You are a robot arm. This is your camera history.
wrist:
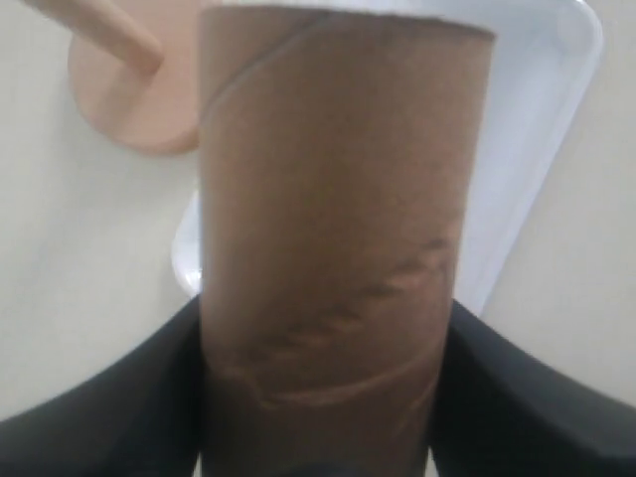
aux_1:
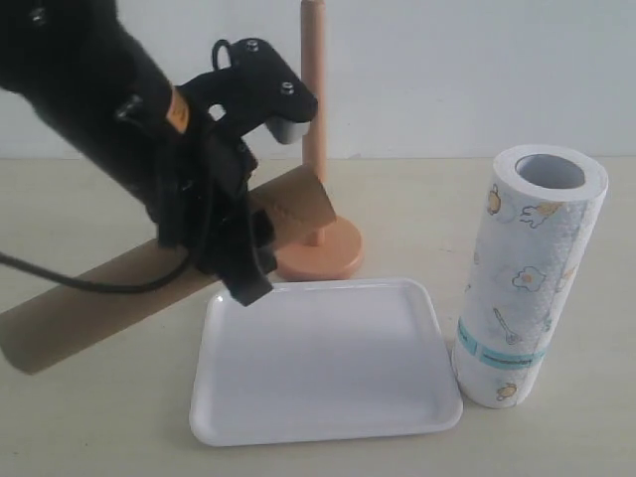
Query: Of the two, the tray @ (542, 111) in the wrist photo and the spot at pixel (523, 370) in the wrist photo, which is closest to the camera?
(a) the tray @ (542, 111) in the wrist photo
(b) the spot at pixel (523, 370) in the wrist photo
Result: b
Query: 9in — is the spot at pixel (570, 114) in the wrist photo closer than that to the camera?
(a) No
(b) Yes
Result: a
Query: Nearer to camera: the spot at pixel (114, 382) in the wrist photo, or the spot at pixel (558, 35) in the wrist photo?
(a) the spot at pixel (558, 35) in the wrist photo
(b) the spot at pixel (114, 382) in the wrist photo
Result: b
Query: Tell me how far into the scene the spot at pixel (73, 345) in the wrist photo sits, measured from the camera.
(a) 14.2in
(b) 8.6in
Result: a
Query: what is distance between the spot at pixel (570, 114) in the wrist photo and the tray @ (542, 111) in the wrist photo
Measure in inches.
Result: 0.6in
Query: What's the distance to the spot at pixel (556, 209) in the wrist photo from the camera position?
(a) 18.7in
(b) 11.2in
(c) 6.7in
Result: b
